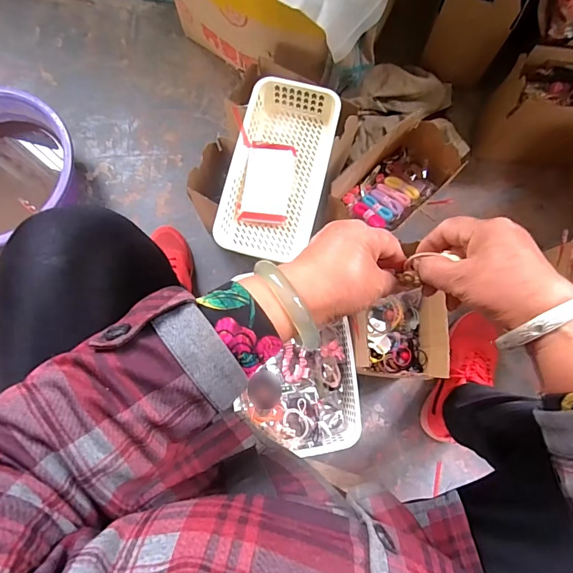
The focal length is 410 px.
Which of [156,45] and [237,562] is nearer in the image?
[237,562]

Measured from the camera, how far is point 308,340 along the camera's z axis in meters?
0.288

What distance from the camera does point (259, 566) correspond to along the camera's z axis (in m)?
0.187

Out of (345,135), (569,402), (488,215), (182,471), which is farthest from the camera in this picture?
(488,215)

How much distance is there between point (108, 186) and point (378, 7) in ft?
1.879

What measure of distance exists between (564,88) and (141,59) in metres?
0.818

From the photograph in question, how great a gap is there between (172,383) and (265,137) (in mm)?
477

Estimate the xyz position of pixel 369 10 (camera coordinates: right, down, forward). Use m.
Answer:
(0.126, -0.419, 0.616)

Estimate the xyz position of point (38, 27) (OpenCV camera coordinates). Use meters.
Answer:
(-0.532, -0.556, 0.872)

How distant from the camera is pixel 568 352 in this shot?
24.2cm

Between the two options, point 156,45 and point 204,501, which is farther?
point 156,45

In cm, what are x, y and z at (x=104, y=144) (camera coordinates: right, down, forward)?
(-36.8, -28.8, 82.2)

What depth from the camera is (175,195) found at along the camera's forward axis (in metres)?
0.813

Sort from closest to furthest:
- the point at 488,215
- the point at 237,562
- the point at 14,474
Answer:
1. the point at 237,562
2. the point at 14,474
3. the point at 488,215

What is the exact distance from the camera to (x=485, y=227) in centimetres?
28.5

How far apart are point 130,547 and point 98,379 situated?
94mm

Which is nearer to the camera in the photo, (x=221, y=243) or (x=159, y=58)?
(x=221, y=243)

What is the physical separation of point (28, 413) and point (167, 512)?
96 millimetres

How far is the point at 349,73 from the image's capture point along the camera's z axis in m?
0.683

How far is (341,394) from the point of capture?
2.294 feet

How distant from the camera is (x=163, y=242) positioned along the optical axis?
735 mm

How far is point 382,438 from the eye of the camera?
0.727m

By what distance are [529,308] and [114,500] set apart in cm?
28.5
